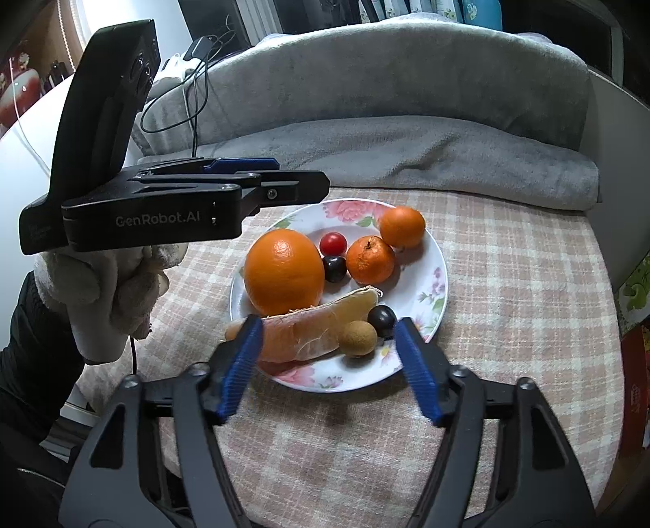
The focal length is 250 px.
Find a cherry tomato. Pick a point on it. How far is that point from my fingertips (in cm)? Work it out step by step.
Where the fingertips would meet: at (329, 325), depth ~ 12.9 cm
Cherry tomato: at (334, 243), depth ~ 22.5 cm
Ahead = object depth - fingertip depth = 22.5 - 12.9 = 9.6 cm
Right of the fingertips ~ 0.5 cm
Down from the fingertips ~ -4.7 cm
Straight-line distance = sqrt(ahead**2 + right**2 + down**2) = sqrt(9.6**2 + 0.5**2 + (-4.7)**2) = 10.7 cm
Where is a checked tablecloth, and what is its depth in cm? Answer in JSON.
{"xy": [527, 284], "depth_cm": 17.4}
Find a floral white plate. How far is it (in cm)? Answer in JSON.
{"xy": [427, 293], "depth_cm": 17.2}
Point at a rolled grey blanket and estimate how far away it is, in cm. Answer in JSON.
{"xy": [406, 153], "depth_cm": 26.3}
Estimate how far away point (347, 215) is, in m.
0.24
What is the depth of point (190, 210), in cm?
7.9
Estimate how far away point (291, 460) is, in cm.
13.5
